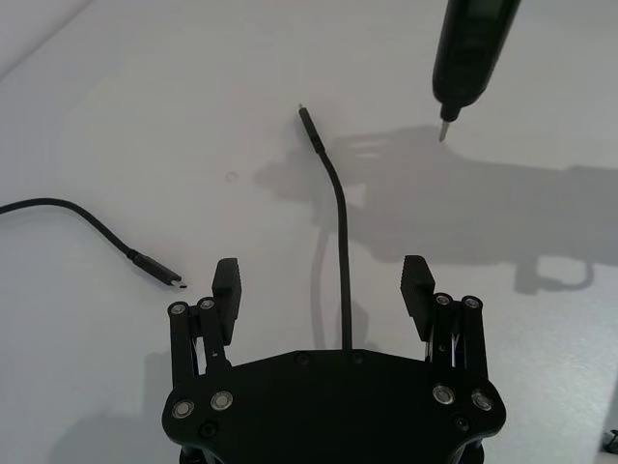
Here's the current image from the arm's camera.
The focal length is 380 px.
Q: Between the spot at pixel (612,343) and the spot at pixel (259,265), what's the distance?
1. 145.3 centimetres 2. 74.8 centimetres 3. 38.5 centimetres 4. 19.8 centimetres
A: 4
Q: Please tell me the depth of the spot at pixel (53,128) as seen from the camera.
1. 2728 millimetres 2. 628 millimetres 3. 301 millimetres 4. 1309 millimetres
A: 3
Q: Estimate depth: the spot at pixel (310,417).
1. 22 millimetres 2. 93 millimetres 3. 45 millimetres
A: 2
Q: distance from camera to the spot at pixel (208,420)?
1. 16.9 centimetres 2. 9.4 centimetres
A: 2
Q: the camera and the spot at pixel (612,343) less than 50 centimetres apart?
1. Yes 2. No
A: 1
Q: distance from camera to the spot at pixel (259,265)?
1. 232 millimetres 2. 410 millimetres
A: 1
